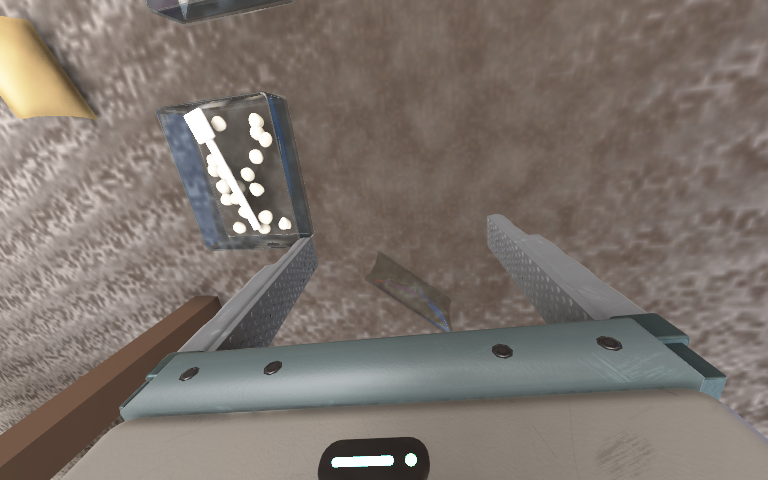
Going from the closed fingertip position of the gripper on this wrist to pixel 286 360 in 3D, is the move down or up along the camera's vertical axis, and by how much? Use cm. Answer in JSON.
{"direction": "down", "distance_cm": 3.1}

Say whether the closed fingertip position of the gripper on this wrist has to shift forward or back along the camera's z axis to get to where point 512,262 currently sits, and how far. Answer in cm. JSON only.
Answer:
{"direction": "back", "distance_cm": 5.4}

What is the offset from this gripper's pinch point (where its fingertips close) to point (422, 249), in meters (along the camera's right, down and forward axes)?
(0.047, 0.013, 0.207)

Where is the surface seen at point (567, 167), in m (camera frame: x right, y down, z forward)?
(0.225, -0.089, 0.340)

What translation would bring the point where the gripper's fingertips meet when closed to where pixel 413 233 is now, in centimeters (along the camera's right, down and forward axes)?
(3.3, -1.1, 20.0)

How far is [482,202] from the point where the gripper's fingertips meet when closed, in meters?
0.212

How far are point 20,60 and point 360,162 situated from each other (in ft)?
1.477

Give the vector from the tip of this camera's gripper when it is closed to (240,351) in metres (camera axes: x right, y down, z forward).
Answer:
(-0.053, 0.032, -0.127)

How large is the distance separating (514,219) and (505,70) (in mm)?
179

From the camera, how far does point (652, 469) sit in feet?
0.135

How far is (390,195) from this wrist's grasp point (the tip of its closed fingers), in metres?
0.195

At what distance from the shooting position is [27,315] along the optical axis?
65.8 cm

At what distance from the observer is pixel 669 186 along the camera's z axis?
0.329m

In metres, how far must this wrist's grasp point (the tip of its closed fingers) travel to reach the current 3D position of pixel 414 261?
0.223

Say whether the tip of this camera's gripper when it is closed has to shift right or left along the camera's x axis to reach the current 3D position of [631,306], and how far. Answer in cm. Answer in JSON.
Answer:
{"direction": "right", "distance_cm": 6.9}

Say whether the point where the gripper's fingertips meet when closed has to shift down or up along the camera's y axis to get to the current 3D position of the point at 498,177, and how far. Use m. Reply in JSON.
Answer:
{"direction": "up", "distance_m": 0.082}

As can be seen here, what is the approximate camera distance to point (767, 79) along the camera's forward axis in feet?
0.915

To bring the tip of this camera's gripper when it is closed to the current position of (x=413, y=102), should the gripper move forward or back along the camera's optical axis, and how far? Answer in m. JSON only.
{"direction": "forward", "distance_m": 0.134}

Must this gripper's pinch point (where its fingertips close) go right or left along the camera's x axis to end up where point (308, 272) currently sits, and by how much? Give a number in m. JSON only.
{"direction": "left", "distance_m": 0.064}

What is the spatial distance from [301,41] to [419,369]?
40.1 cm
